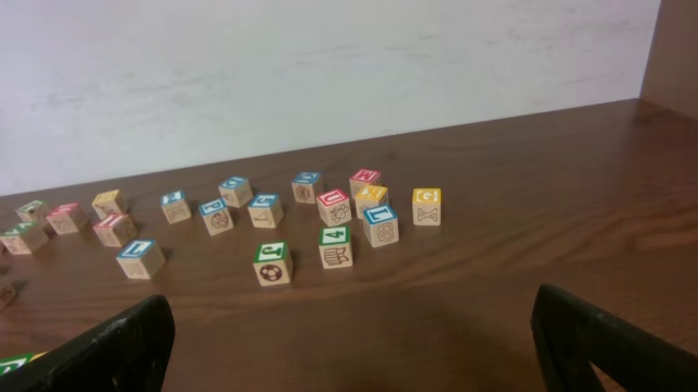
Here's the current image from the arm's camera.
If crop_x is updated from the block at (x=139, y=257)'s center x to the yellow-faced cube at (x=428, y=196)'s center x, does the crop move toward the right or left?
right

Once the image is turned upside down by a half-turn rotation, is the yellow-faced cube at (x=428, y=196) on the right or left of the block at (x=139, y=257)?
left

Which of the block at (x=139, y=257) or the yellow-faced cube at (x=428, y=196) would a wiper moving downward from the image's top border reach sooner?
the yellow-faced cube

